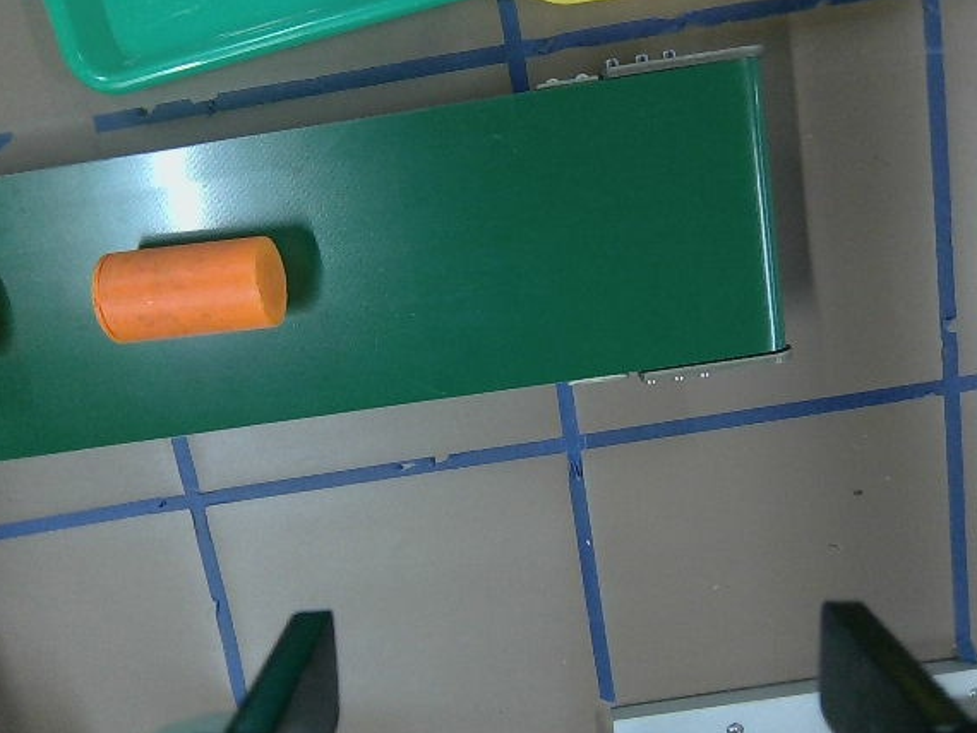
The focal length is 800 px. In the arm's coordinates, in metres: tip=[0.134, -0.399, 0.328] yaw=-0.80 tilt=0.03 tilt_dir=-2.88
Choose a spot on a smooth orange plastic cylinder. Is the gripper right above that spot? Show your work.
Smooth orange plastic cylinder: at (161, 293)
Spot straight below the gripper: (545, 381)
Offset right in the picture ≈ -0.183 m
Offset up in the picture ≈ 0.052 m
Picture right, in the arm's axes = (cos(yaw), sin(yaw)) = (cos(-0.80), sin(-0.80)) = (0.697, -0.717)
Picture up, in the arm's axes = (-sin(yaw), cos(yaw)) = (0.717, 0.697)
Move = offset right × picture right + offset up × picture up = -0.183 × (0.697, -0.717) + 0.052 × (0.717, 0.697) = (-0.090, 0.167) m
New position = tip + move = (0.134, -0.399) + (-0.090, 0.167) = (0.044, -0.232) m
Length of the move = √((-0.090)² + 0.167²) = 0.190 m
Lined up (within 0.02 m)? 0.190 ≥ 0.02, so no
